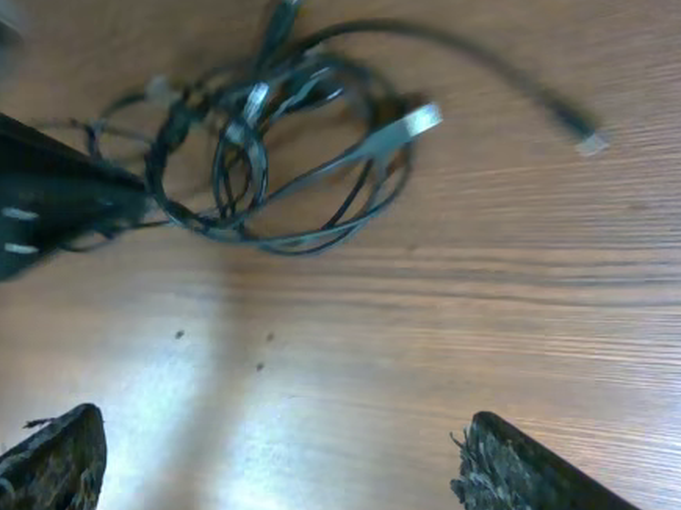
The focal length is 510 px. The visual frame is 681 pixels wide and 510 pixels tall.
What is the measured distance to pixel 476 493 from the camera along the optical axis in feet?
0.303

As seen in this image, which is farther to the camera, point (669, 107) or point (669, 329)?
point (669, 329)

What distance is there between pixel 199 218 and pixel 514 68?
210 millimetres

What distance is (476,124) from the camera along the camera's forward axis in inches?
10.02

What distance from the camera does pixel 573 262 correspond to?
25.4 cm

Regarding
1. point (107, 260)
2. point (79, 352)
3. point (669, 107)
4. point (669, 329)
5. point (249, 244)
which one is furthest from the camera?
point (79, 352)

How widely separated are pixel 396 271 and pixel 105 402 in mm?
312

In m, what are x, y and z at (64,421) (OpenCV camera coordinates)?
(-0.045, 0.027, 0.079)

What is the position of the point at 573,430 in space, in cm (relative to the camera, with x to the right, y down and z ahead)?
(12.0, 9.1, 27.7)

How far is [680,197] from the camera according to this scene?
0.756 feet

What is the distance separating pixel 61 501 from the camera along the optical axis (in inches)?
2.94

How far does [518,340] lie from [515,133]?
10.6 cm

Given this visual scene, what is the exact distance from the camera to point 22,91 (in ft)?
1.246

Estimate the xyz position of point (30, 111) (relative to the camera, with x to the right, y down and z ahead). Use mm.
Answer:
(-249, -115, 382)

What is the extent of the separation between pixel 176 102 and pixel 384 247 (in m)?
0.166

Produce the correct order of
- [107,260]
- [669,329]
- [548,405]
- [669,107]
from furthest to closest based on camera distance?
[107,260], [548,405], [669,329], [669,107]

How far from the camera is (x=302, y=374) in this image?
1.115 feet

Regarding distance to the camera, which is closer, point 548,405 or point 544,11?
point 544,11

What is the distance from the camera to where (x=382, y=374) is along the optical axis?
31.5 cm

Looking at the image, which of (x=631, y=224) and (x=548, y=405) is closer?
(x=631, y=224)

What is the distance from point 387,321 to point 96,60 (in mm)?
269

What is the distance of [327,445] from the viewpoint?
349 mm

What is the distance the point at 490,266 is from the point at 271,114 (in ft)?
0.491
